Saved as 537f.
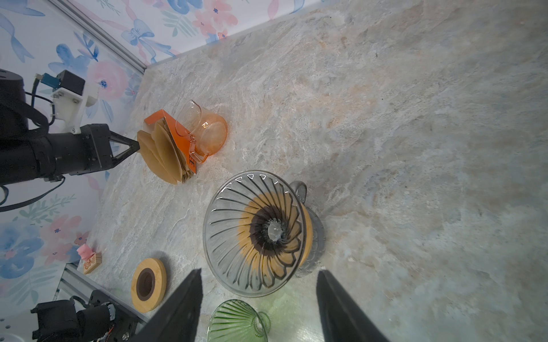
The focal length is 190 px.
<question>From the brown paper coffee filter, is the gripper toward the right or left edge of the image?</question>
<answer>Right</answer>
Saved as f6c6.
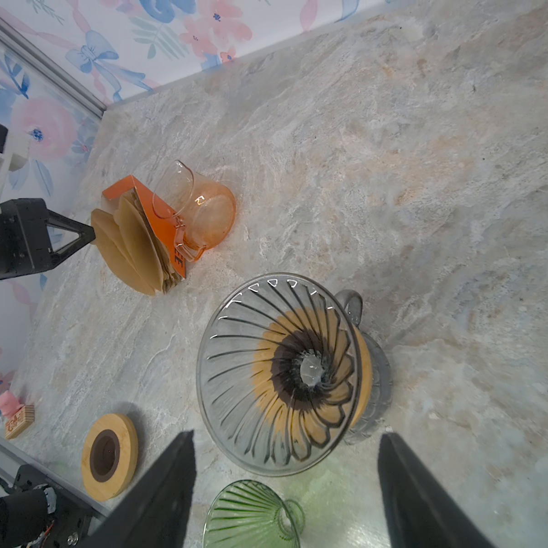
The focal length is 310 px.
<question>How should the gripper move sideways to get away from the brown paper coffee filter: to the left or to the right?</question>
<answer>Right</answer>
